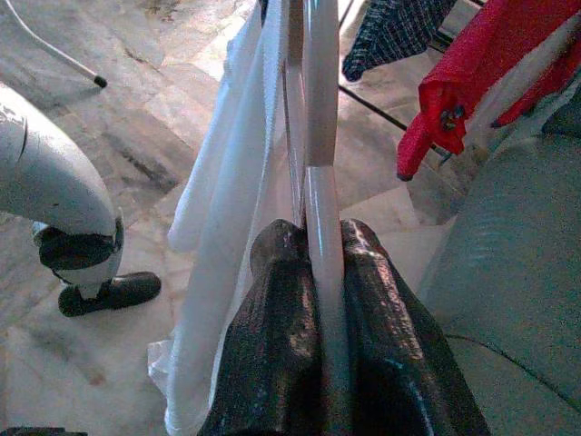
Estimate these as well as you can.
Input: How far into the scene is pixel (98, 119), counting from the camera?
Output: 0.965 metres
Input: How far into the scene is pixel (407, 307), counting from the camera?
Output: 0.062 metres
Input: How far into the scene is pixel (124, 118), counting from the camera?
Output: 0.990 metres
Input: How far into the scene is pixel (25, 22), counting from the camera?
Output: 1.077 metres
